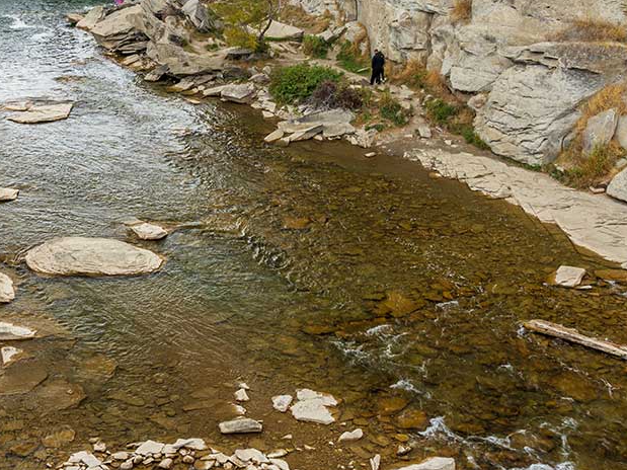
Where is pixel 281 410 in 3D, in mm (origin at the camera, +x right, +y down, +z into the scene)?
(-636, 3107, 15740)

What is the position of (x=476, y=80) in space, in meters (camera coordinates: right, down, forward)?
(4.97, -4.90, 28.21)

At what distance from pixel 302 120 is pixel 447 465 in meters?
17.0

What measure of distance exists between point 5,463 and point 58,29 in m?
30.1

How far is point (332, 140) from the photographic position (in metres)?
28.5

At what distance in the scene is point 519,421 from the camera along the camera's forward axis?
16.1 metres

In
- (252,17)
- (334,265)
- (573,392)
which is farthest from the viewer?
(252,17)

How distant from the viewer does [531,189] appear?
24.8 meters

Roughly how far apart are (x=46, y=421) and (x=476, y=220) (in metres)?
12.8

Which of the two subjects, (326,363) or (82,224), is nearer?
(326,363)

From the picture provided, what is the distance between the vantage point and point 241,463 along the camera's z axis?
14362mm

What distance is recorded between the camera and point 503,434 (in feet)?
51.6

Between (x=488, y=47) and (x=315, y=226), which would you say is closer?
(x=315, y=226)

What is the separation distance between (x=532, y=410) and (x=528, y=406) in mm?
114

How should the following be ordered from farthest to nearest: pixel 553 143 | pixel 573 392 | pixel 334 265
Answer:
pixel 553 143
pixel 334 265
pixel 573 392

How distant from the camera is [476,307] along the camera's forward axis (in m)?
19.4

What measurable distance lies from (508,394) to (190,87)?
2005 centimetres

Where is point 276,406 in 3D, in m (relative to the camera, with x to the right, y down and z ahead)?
(-0.73, 3.06, 15.83)

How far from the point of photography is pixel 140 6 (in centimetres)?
3924

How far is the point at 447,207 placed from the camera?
24.0 meters

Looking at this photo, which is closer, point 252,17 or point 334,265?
point 334,265

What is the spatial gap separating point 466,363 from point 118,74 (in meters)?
21.6

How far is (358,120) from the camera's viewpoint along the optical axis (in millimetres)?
29519
